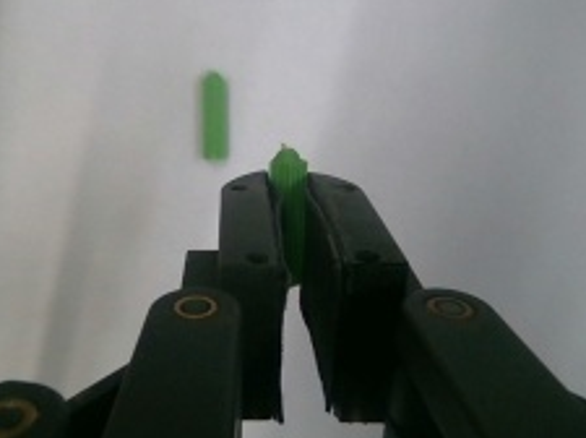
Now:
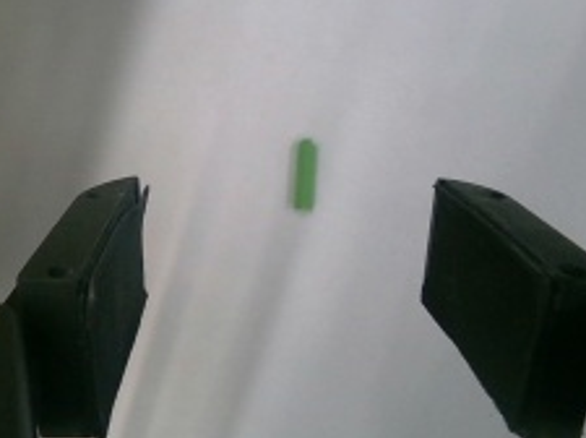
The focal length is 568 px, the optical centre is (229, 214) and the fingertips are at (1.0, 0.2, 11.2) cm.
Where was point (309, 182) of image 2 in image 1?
[220, 125]
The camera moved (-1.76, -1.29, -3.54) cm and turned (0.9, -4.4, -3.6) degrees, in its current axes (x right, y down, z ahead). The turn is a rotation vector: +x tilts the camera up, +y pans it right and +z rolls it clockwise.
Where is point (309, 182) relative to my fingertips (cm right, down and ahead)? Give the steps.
Same point in image 1: (220, 125)
Lens distortion: small
Corrected for the turn = (220, 125) rotated by (-0.9, 4.4, 3.6) degrees = (269, 135)
Shift in y = 135 - 182 = -47 px
Pixels from centre = 135 - 214 = -79 px
Depth = (focal length * move down - pixels from centre * move ahead) / shift = (568 * (-1.29) - (-79) * (-3.54)) / (-47) = (-732.72 - 279.66) / (-47) = -1012.38 / (-47) = 21.5 cm
Right of the camera = (x - centre x) * depth / focal length = (309 - 229) * 21.5 / 568 = 3.0 cm
Down from the camera = (y - centre y) * depth / focal length = (182 - 214) * 21.5 / 568 = -1.2 cm
From the fingertips = (right, down, depth) - fingertips = (3.0, -1.2, 21.5) - (1.0, 0.2, 11.2) = (2.0, -1.4, 10.3) cm
Would the fingertips close on that exact spot? no
